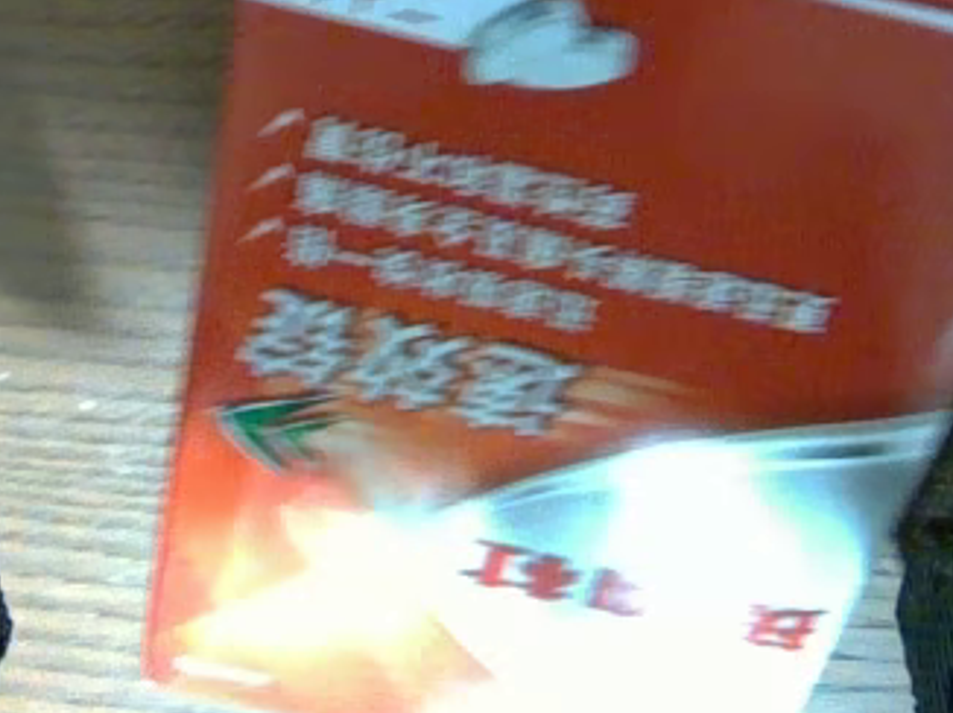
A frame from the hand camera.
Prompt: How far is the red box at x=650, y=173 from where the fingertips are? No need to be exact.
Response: About 5 cm

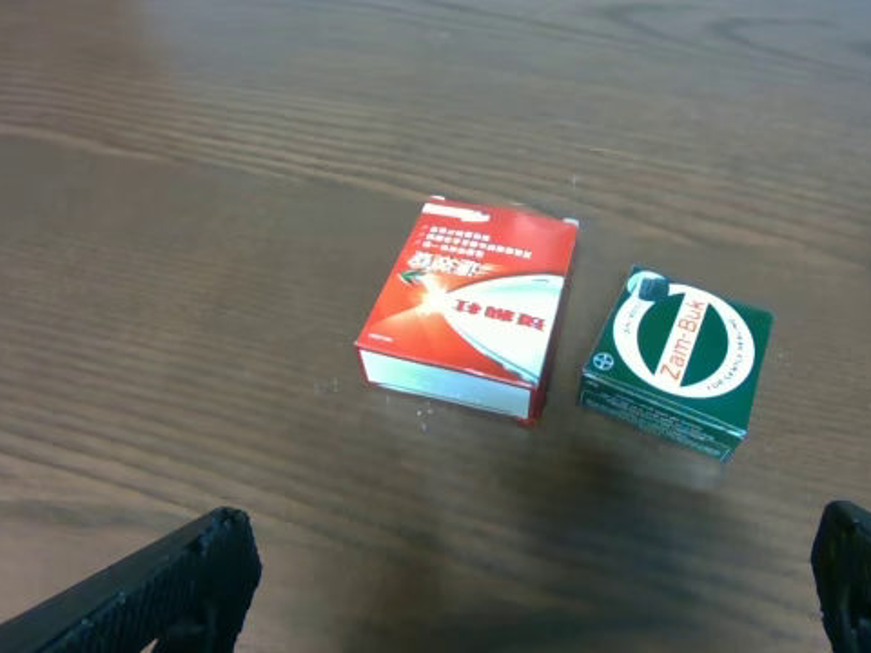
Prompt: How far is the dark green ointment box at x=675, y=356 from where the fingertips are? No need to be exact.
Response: About 15 cm

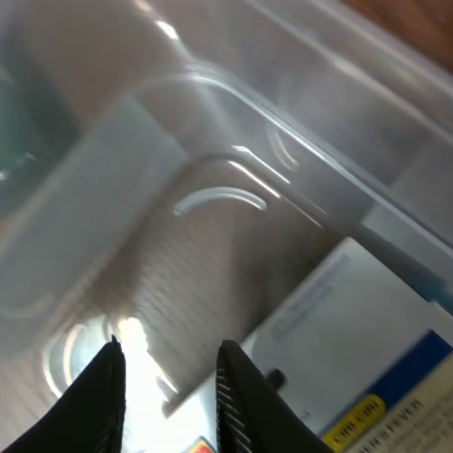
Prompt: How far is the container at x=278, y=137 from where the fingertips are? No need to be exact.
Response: About 9 cm

